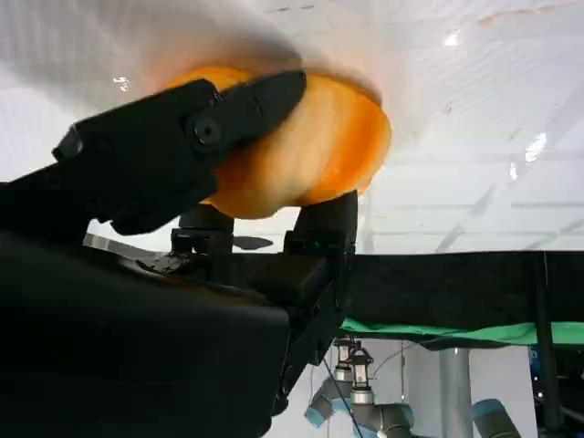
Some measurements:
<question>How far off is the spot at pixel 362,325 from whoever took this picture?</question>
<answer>Maybe 77.5 centimeters.</answer>
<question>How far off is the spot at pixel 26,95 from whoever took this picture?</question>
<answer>Maybe 17.6 centimeters.</answer>
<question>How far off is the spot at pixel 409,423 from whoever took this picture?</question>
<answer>Maybe 114.3 centimeters.</answer>
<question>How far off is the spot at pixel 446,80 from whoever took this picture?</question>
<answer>Maybe 14.3 centimeters.</answer>
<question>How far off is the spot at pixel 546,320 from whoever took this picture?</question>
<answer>Maybe 66.2 centimeters.</answer>
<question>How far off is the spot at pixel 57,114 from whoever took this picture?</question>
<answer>Maybe 19.2 centimeters.</answer>
